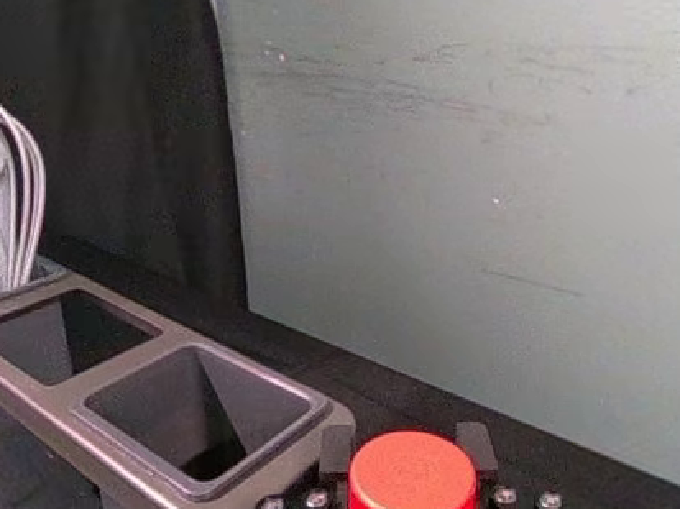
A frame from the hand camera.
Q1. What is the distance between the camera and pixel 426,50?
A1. 0.709 m

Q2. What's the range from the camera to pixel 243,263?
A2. 1.029 m

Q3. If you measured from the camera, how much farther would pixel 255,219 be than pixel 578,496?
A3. 0.605 m

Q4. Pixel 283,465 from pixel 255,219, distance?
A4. 0.823 m

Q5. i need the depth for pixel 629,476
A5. 0.394 m

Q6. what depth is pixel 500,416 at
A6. 0.450 m

